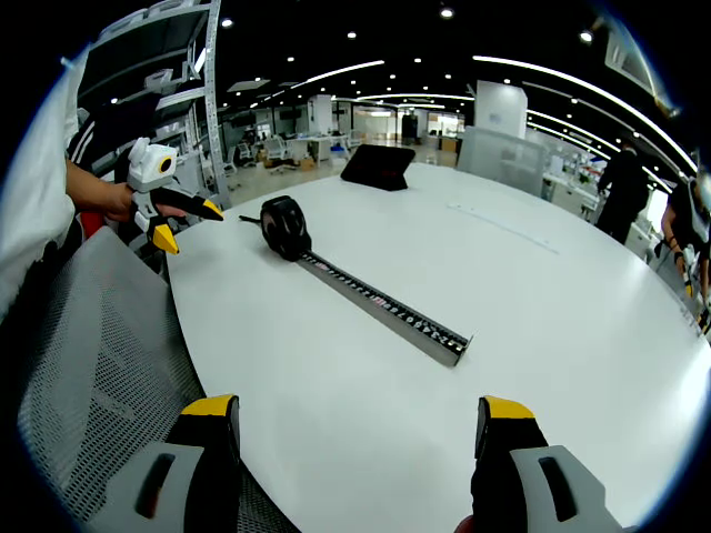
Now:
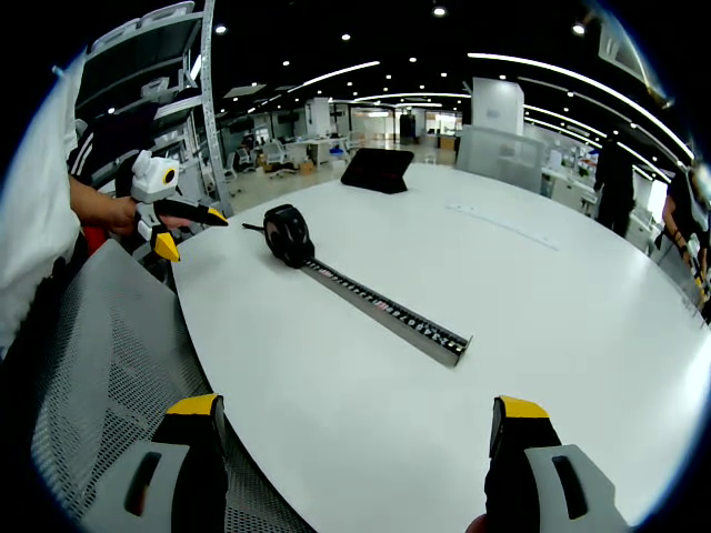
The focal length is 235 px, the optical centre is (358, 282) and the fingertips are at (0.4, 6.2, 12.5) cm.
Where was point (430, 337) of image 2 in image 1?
[429, 335]
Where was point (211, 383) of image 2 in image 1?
[199, 376]
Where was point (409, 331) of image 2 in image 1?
[407, 328]
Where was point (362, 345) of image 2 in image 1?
[358, 342]
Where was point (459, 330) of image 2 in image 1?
[459, 329]
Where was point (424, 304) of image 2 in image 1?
[424, 302]
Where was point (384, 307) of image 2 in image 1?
[382, 302]
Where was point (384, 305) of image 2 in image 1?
[382, 301]
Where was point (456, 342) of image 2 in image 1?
[456, 341]
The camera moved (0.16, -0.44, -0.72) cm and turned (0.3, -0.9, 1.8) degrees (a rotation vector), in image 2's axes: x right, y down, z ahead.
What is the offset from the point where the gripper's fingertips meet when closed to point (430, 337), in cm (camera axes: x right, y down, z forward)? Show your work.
Same point in image 1: (429, 335)
Lens distortion: small
Corrected for the turn = (429, 335) rotated by (-0.3, 0.9, -1.8) degrees = (435, 334)
Disparity in x = 435 - 430 = 5 px, too small to triangulate
Depth by eye: about 21.2 cm
Right of the camera: about 6.8 cm
Down from the camera: about 5.2 cm
From the fingertips = (right, down, depth) - fingertips = (6.8, 5.2, 21.2) - (0.4, 6.2, 12.5) = (6.4, -1.0, 8.7) cm
Between the fingers? no
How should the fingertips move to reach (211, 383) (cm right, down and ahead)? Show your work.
Same point in image 1: (199, 376)
Lens distortion: too large to triangulate
Depth by eye: about 18.5 cm
Right of the camera: about -14.6 cm
Down from the camera: about 10.1 cm
From the fingertips = (right, down, depth) - fingertips = (-14.6, 10.1, 18.5) - (0.4, 6.2, 12.5) = (-15.0, 3.9, 6.0) cm
Between the fingers? no
